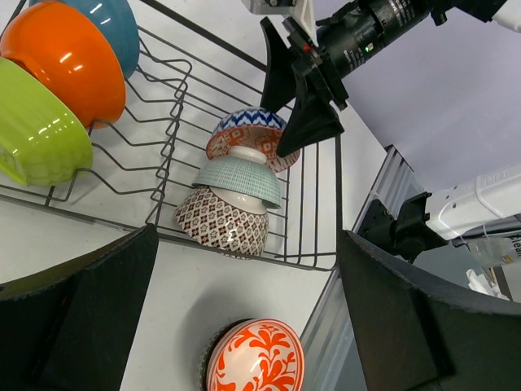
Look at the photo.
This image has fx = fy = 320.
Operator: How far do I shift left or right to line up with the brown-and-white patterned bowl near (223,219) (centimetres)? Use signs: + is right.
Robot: -3.2
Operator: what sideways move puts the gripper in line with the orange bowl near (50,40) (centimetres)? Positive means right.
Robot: -16.5
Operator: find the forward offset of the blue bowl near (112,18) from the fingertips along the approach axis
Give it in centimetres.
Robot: 23.1
